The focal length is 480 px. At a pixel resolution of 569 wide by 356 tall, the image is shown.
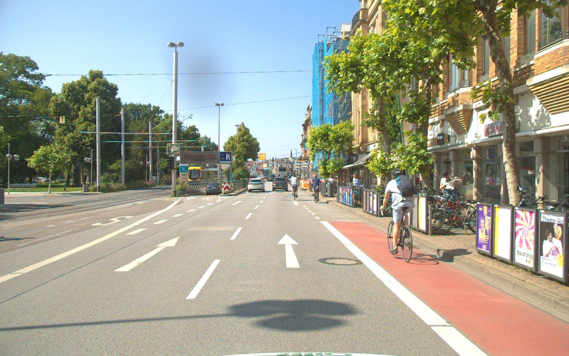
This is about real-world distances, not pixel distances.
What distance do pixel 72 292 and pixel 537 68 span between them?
46.7 feet

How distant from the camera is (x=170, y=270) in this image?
838 cm

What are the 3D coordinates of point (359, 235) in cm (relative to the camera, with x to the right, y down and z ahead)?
(201, 166, 1366)

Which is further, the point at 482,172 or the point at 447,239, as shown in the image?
the point at 482,172

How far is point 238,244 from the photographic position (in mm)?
11512

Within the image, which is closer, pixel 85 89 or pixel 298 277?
pixel 298 277

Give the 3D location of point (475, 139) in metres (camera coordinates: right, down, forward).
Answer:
(7.94, -1.45, 20.38)

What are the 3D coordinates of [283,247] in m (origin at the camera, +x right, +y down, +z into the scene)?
(-0.14, 1.58, 11.01)

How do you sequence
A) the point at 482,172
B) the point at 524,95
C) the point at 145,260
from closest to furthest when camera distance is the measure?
the point at 145,260 → the point at 524,95 → the point at 482,172

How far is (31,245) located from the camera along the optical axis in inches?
494

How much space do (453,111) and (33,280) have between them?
18535 millimetres

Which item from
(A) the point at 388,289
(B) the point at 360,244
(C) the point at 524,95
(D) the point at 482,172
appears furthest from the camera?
(D) the point at 482,172

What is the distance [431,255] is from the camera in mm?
10403

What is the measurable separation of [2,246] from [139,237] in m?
3.38

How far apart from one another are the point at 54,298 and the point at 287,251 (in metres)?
4.99

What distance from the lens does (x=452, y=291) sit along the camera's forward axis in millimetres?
6981

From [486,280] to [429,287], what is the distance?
1364 mm

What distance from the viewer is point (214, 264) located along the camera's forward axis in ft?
29.5

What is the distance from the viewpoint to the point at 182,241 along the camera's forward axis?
12616mm

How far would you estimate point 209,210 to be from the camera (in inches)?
975

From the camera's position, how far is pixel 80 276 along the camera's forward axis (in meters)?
8.26

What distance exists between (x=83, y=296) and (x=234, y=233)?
7538 mm
